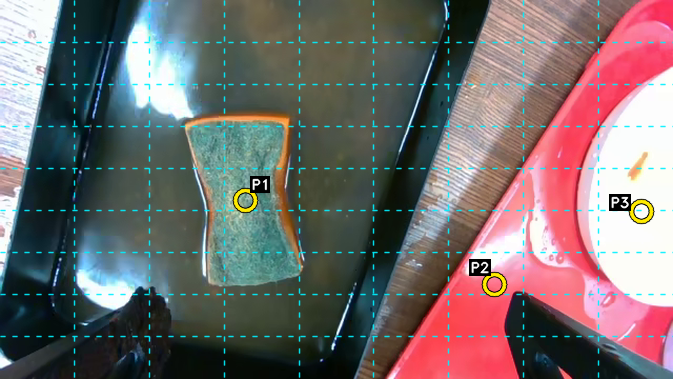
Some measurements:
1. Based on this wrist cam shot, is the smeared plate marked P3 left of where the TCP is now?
No.
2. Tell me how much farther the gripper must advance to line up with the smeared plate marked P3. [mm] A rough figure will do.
157 millimeters.
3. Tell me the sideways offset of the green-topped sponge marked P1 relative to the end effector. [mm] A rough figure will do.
49 millimeters to the left.
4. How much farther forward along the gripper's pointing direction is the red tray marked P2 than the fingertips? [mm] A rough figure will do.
125 millimeters.
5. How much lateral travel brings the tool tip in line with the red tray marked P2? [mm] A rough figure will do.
116 millimeters to the right.
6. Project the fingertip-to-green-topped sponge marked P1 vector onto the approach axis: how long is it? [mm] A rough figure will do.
90 millimeters.
